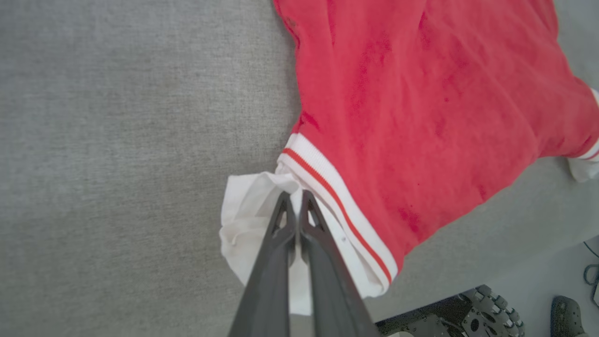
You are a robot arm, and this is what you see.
Is point (416, 41) less than 10 centimetres out from the lens? Return a boolean. Answer: false
Estimate the distance between the camera and point (272, 242). Reply in plain English. Answer: In camera coordinates, point (272, 242) has a depth of 7.1 centimetres.
camera to point (78, 318) longer than camera to point (477, 113)? Return a boolean. Answer: false
